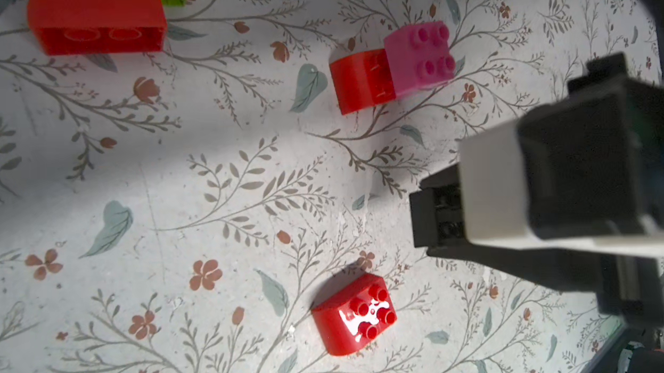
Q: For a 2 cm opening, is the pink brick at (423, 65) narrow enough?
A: no
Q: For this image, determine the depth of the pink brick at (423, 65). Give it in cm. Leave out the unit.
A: 19.5
